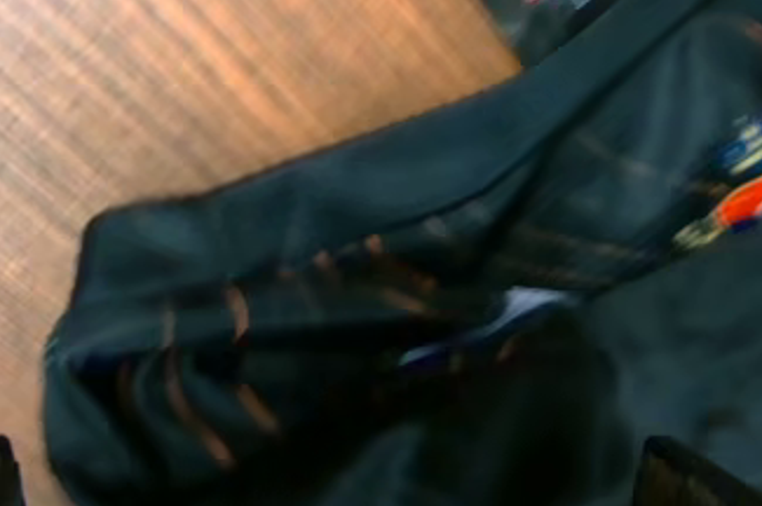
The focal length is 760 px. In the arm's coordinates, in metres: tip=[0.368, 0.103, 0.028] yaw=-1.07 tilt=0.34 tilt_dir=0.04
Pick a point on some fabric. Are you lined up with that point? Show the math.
Fabric: at (383, 345)
Spot straight below the gripper: (292, 364)
Offset right in the image ~ 0.016 m
Offset up in the image ~ 0.003 m
Image right, in the arm's axes = (cos(yaw), sin(yaw)) = (cos(-1.07), sin(-1.07)) = (0.480, -0.877)
Image up, in the arm's axes = (-sin(yaw), cos(yaw)) = (0.877, 0.480)
Move = offset right * image right + offset up * image up = 0.016 * (0.480, -0.877) + 0.003 * (0.877, 0.480) = (0.010, -0.013) m
Target = tip + move = (0.368, 0.103) + (0.010, -0.013) = (0.378, 0.090) m
Distance to move = sqrt(0.010**2 + (-0.013)**2) = 0.016 m
Lined up (within 0.02 m)? 0.016 < 0.02, so yes
